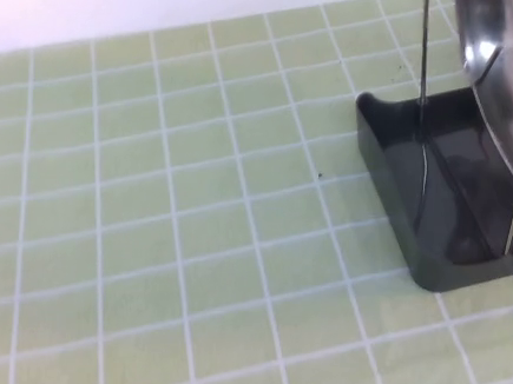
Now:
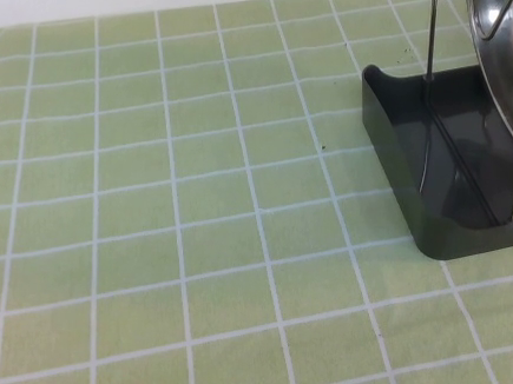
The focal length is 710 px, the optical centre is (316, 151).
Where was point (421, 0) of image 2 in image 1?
[415, 11]
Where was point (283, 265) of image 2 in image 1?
[283, 301]
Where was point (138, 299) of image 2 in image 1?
[143, 340]
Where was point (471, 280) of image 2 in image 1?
[465, 313]
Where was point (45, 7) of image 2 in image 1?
[41, 32]
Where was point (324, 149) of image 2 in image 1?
[321, 176]
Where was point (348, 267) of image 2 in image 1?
[346, 302]
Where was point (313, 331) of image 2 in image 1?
[312, 369]
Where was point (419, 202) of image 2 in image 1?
[413, 238]
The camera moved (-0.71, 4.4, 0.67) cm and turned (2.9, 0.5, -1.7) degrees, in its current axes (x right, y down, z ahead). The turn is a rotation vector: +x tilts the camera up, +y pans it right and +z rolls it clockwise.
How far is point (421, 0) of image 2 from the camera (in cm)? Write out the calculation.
In image 1: (415, 11)
Lens distortion: small
Corrected for the turn = (415, 11) rotated by (-2.9, -0.5, 1.7) degrees = (411, 51)
Shift in y = 51 - 0 = 51 px
Pixels from centre = 51 - 151 = -100 px
Depth = (focal length * move down - pixels from centre * move ahead) / shift = (710 * 4.4 - (-100) * 0.67) / 51 = (3124 - (-67)) / 51 = 3191 / 51 = 62.6 cm
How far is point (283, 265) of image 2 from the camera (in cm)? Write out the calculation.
In image 1: (283, 301)
Lens distortion: small
Corrected for the turn = (283, 301) rotated by (-2.9, -0.5, 1.7) degrees = (271, 338)
Shift in y = 338 - 265 = 73 px
Pixels from centre = 338 - 151 = 187 px
Depth = (focal length * move down - pixels from centre * move ahead) / shift = (710 * 4.4 - 187 * 0.67) / 73 = (3124 - 125.29) / 73 = 2998.71 / 73 = 41.1 cm
